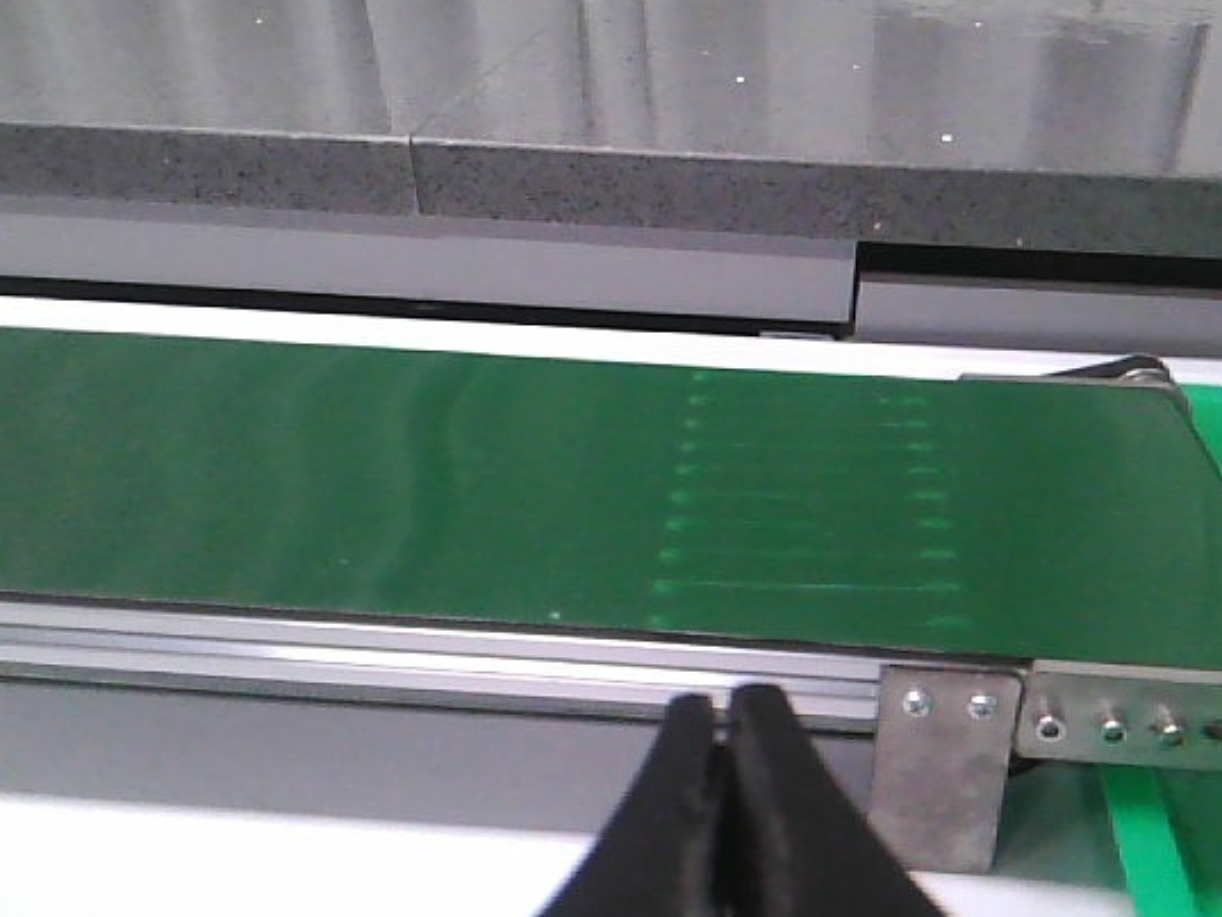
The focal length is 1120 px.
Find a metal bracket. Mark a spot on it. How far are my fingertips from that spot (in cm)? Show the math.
Where the fingertips would meet: at (747, 777), depth: about 11.7 cm
Metal bracket: at (945, 722), depth: about 27.6 cm
Forward = object depth - fingertip depth = 27.6 - 11.7 = 15.9 cm
Right of the fingertips: about 5.3 cm
Down from the fingertips: about 3.0 cm
Total distance = sqrt(forward^2 + right^2 + down^2) = sqrt(15.9^2 + 5.3^2 + 3.0^2) = 17.0 cm
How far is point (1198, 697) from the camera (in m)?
0.264
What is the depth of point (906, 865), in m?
0.304
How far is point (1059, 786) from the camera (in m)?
0.330
